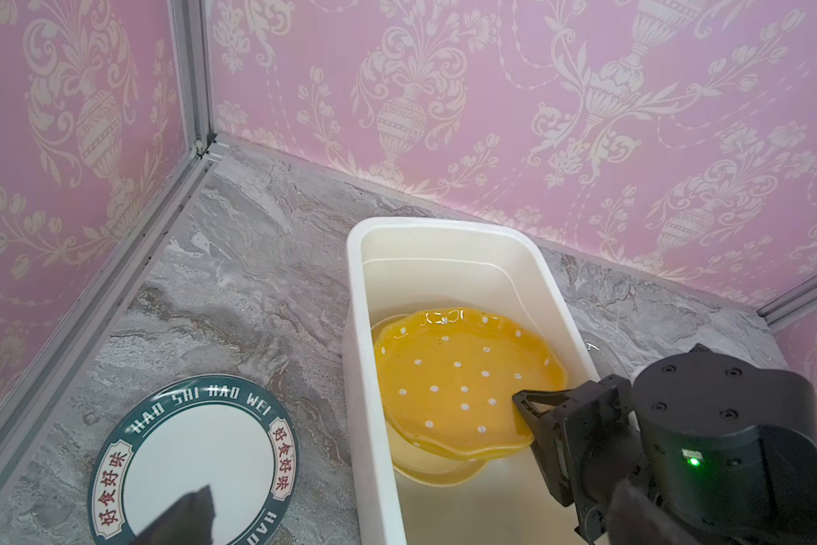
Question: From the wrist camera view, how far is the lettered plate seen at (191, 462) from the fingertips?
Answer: About 40.4 cm straight-line.

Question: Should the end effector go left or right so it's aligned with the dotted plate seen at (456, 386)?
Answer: Going by the photo, right.

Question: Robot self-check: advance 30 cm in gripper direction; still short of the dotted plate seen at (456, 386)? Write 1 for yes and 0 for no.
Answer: 0

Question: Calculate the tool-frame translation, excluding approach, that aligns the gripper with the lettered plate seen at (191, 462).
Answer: Go 21.6 cm left and 25.2 cm down.

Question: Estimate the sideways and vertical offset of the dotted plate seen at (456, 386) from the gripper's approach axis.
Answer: Move the gripper 4.9 cm right and 18.0 cm down.

